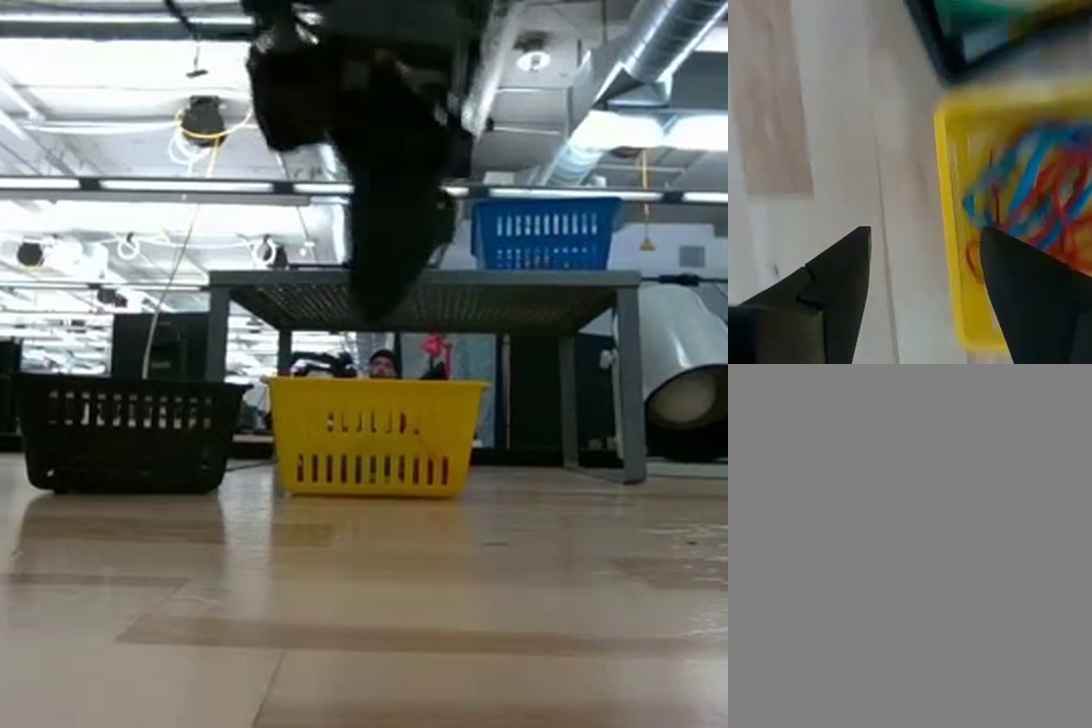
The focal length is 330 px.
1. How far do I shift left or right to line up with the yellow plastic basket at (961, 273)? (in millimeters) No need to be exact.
About 20 mm right.
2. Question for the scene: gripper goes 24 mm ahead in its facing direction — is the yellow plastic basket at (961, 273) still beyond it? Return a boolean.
True
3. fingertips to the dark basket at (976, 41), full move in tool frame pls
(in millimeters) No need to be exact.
28 mm right, 64 mm up and 76 mm forward, relative to the hand.
